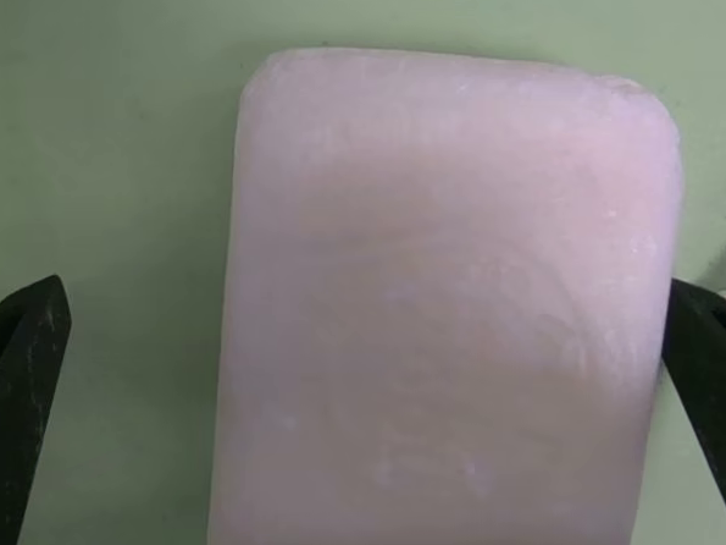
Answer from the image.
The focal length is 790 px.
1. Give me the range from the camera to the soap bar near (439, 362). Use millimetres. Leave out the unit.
100
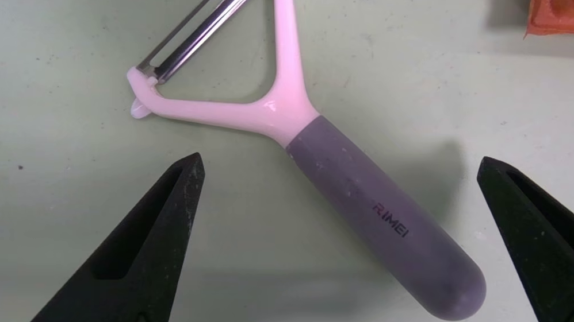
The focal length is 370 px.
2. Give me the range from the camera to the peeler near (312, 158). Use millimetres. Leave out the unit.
121
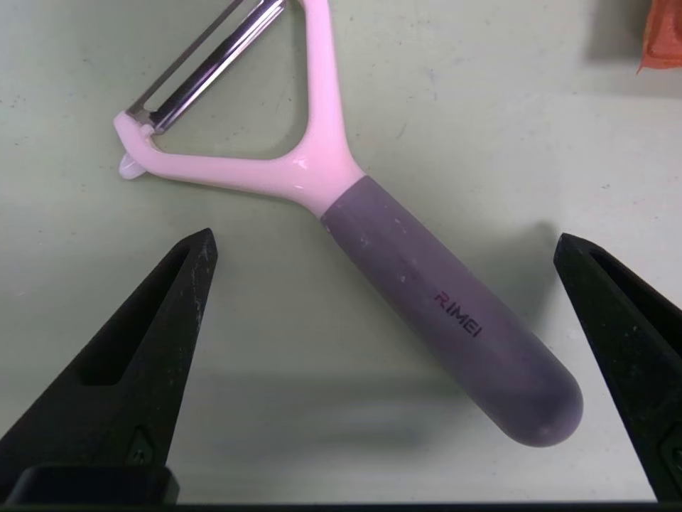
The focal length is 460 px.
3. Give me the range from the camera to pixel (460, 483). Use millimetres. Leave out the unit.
134
